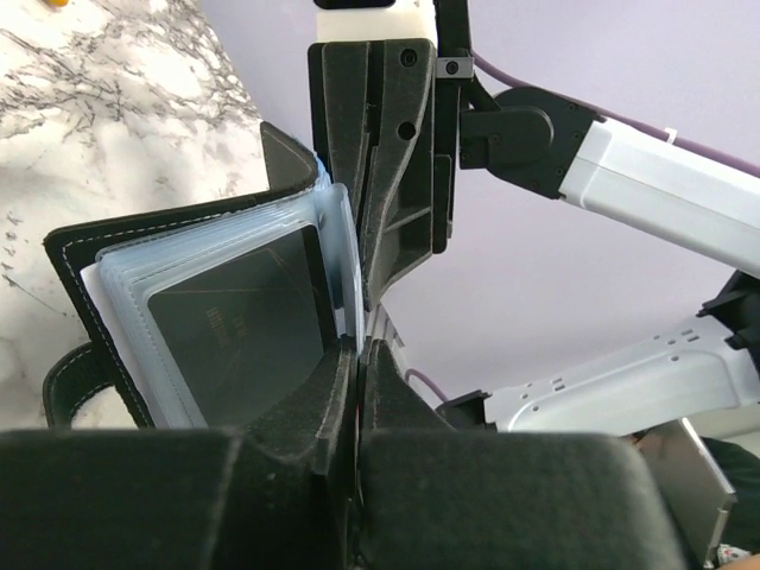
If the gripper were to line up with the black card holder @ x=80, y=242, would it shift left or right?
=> left
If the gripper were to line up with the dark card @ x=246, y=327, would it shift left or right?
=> left
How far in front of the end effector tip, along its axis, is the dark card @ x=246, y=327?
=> 0.8 centimeters
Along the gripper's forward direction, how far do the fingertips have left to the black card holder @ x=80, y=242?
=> 0.5 centimeters
